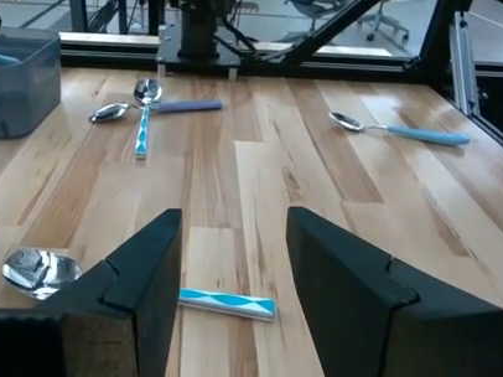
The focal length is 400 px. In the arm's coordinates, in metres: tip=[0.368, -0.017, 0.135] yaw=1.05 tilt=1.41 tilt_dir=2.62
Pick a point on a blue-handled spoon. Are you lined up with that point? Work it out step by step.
Blue-handled spoon: pixel (224, 304)
Spot straight below the gripper: below the picture
Error right in the picture ≈ 0.009 m
Error up in the picture ≈ 0.091 m
Picture right, in the arm's axes = (cos(yaw), sin(yaw)) = (cos(1.05), sin(1.05)) = (0.498, 0.867)
Picture up, in the arm's axes = (-sin(yaw), cos(yaw)) = (-0.867, 0.498)
Move = error right × picture right + error up × picture up = 0.009 × (0.498, 0.867) + 0.091 × (-0.867, 0.498) = (-0.074, 0.053) m
Goal = tip + move = (0.368, -0.017) + (-0.074, 0.053) = (0.294, 0.036) m
Length of the move = √((-0.074)² + 0.053²) = 0.091 m
Lined up (within 0.02 m)? 0.091 ≥ 0.02, so no
